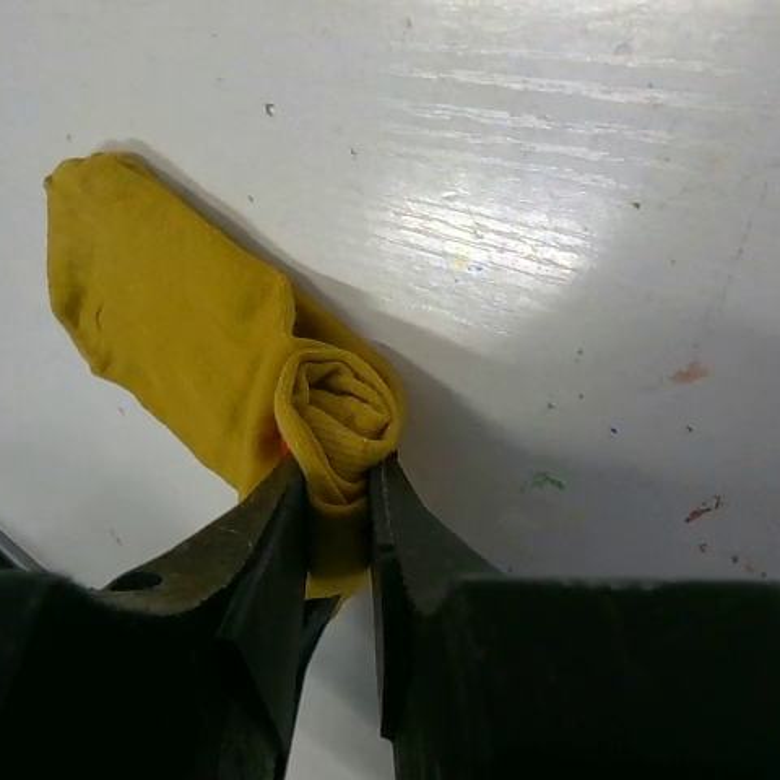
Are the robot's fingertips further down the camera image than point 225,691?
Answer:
no
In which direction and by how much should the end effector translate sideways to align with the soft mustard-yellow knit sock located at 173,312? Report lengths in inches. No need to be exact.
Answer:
2 left
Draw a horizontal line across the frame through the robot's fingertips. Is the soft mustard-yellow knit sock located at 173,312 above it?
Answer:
yes
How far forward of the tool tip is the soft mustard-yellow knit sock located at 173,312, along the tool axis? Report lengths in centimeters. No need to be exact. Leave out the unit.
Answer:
5
